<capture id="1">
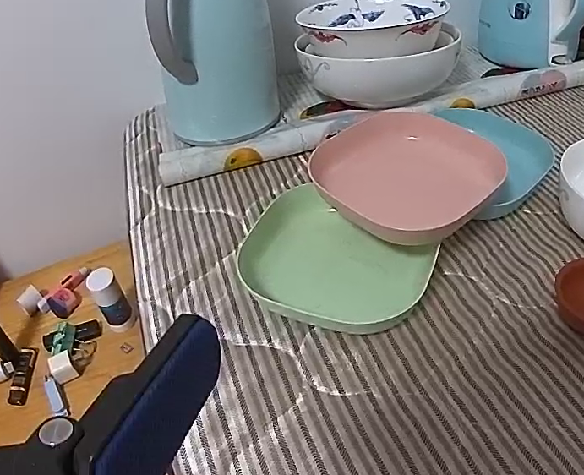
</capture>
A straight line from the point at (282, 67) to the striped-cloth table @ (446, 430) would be 20.4 in long.
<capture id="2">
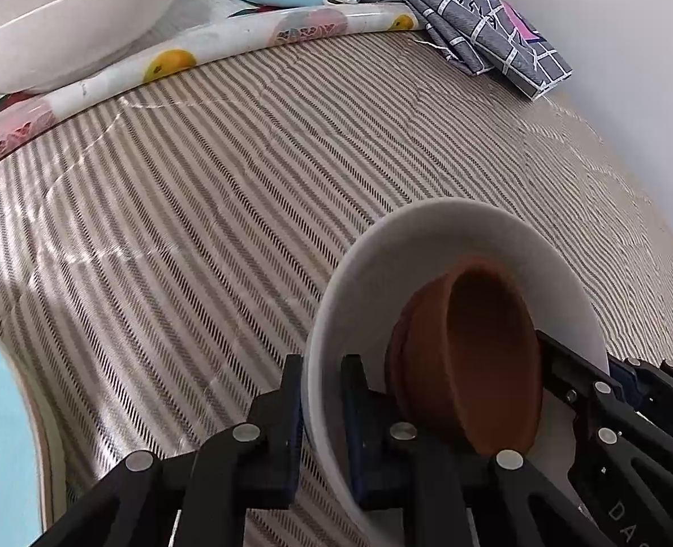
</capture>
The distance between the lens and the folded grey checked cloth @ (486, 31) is 10.4 in.
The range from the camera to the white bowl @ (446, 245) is 4.8 in.
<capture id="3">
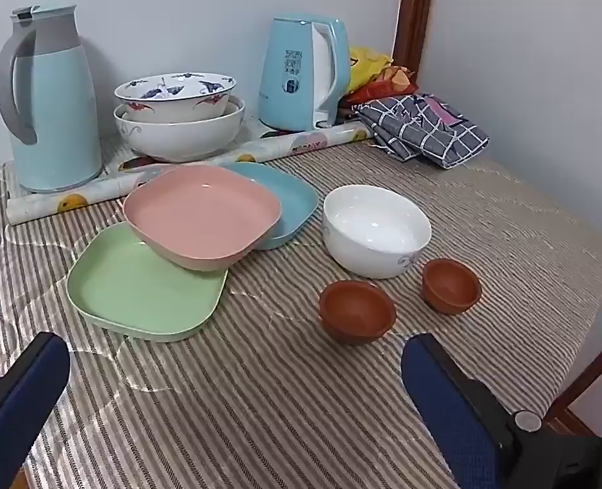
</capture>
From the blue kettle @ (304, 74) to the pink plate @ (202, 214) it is 13.5 in.
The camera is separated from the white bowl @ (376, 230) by 18.2 in.
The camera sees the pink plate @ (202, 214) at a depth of 16.3 in.
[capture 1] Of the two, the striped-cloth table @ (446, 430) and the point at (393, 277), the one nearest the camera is the striped-cloth table @ (446, 430).
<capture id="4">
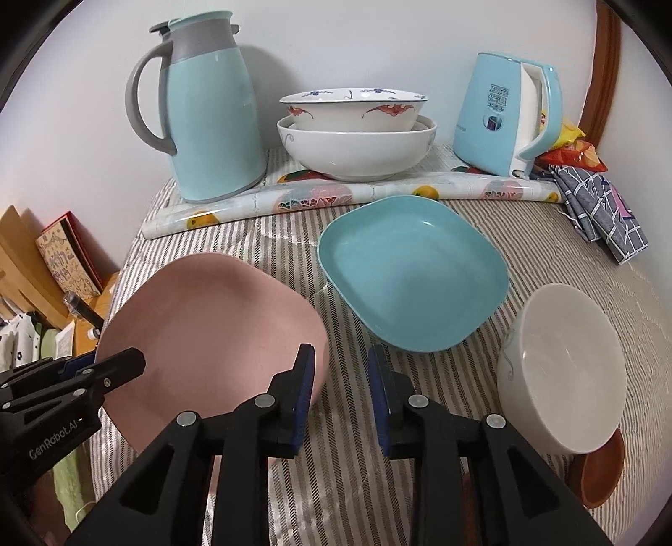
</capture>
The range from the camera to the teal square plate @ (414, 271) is 8.4 in.
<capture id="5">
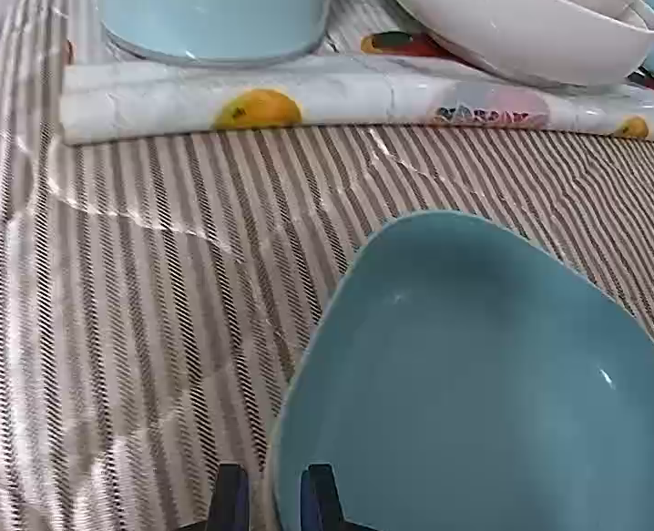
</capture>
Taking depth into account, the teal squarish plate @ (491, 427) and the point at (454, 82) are 7.0 in apart.
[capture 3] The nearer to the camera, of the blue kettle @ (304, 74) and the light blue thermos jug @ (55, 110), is the light blue thermos jug.
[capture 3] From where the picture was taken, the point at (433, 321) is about 15.6 in away.
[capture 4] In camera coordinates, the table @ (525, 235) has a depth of 10.0 in.
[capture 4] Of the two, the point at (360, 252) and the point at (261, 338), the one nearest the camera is the point at (261, 338).
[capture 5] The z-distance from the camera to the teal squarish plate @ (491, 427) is 6.4 in.
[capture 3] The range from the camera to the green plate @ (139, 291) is 13.8 in.
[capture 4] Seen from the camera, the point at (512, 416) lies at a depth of 4.5 in.
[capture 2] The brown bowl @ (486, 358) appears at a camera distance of 4.7 in.
